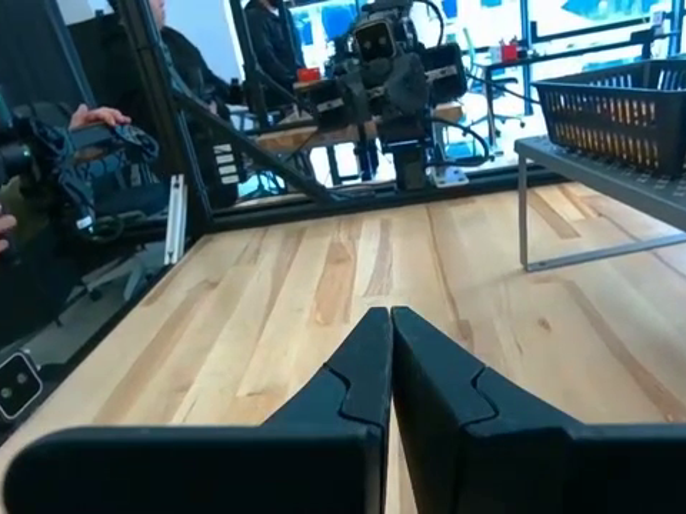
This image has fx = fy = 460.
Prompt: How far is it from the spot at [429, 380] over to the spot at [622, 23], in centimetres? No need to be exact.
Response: about 458 centimetres

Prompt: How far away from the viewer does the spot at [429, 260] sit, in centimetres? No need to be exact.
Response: about 54 centimetres

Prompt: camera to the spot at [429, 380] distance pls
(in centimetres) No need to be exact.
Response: about 7 centimetres

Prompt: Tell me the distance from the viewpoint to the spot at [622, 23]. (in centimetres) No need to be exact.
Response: about 361 centimetres

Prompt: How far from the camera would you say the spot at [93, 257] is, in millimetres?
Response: about 827 millimetres

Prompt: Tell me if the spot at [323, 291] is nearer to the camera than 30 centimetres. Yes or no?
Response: no

